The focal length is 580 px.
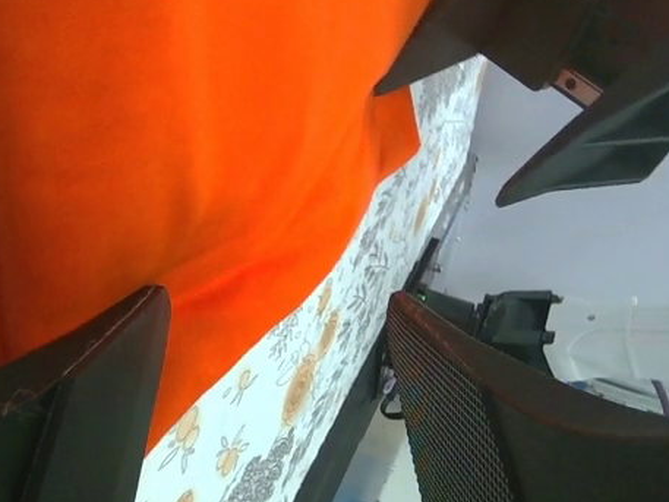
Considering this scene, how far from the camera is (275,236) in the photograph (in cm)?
19.7

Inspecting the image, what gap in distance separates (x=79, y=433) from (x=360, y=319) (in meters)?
0.35

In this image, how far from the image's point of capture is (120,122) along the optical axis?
11.2 cm

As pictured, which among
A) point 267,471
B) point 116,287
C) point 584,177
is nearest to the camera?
point 116,287

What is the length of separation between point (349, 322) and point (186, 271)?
0.24 meters

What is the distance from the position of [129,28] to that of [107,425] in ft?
0.24

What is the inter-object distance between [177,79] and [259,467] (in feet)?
0.77

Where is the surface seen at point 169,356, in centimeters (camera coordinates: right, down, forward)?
(-4.5, 2.9, 15.5)

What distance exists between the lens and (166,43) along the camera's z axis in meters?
0.11

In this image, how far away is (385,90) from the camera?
0.26m

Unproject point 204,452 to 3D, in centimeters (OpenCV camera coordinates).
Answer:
(-5.2, 8.1, 22.8)

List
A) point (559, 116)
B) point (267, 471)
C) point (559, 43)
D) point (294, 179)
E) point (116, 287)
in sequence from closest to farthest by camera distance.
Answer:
1. point (116, 287)
2. point (294, 179)
3. point (559, 43)
4. point (267, 471)
5. point (559, 116)

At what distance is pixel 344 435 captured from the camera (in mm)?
500

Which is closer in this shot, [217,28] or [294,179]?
[217,28]

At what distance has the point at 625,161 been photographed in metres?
0.26

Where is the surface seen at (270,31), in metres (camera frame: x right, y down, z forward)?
(-0.018, -0.061, 0.157)

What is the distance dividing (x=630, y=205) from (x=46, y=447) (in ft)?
2.66

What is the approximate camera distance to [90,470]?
0.297 feet

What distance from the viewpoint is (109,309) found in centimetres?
11.9

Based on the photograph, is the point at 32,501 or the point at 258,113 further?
the point at 258,113

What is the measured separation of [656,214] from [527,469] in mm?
791

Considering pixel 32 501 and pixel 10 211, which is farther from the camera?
pixel 10 211

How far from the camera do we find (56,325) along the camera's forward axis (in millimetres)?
115
